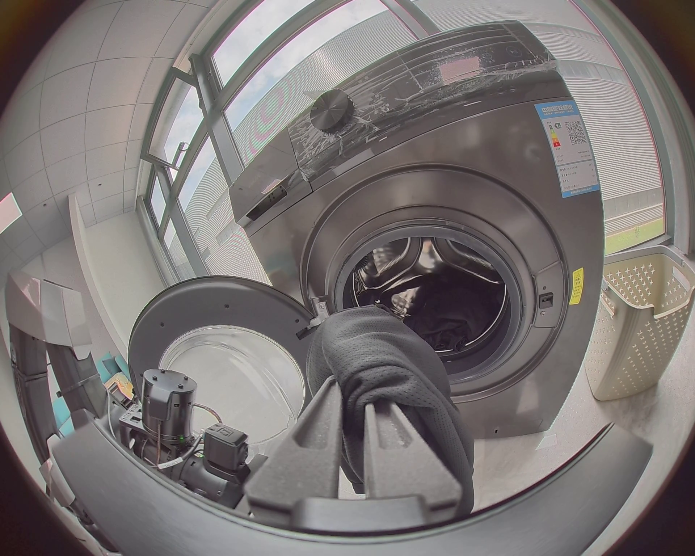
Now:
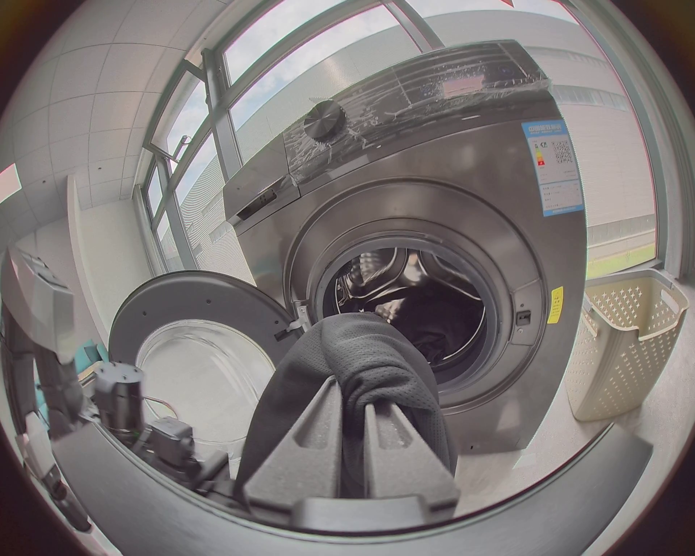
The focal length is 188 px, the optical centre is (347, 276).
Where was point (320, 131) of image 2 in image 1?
[328, 122]
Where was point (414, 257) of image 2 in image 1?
[428, 245]
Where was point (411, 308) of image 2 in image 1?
[428, 296]
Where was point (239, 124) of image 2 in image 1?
[235, 126]
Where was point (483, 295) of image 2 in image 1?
[506, 279]
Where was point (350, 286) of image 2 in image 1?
[364, 277]
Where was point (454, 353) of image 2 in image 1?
[476, 339]
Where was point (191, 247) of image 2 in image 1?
[199, 252]
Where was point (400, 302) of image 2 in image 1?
[415, 290]
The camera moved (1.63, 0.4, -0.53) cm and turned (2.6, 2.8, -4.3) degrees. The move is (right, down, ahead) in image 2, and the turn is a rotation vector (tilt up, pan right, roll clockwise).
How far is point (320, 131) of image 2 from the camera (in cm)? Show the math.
Match in image 1: (328, 122)
Lens distortion: too large to triangulate
Estimated depth ≈ 20.4 cm
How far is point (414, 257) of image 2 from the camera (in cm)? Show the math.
Match in image 1: (428, 245)
Lens distortion: small
With the camera's turn undone = (428, 245) rotated by (-2.6, -2.8, 4.3) degrees = (419, 260)
Shift in x = 419 - 414 = 5 px, too small to triangulate
Estimated depth ≈ 51.5 cm
